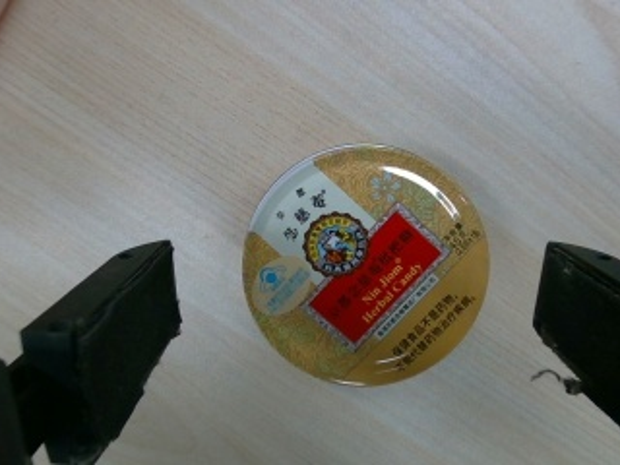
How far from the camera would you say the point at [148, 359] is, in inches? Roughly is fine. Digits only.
3
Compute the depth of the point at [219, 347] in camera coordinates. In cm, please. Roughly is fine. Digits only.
15
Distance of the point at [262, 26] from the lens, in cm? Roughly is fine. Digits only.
13
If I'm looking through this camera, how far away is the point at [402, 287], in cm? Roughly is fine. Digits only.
12
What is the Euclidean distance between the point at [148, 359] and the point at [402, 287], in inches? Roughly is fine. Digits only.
3
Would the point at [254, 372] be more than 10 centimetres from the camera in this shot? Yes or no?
Yes
